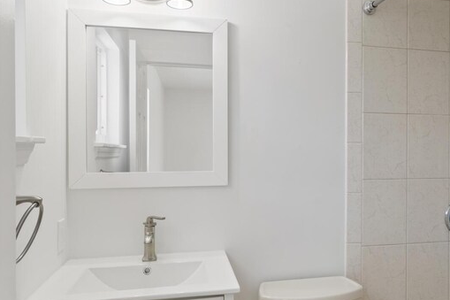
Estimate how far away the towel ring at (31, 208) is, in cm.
108.1
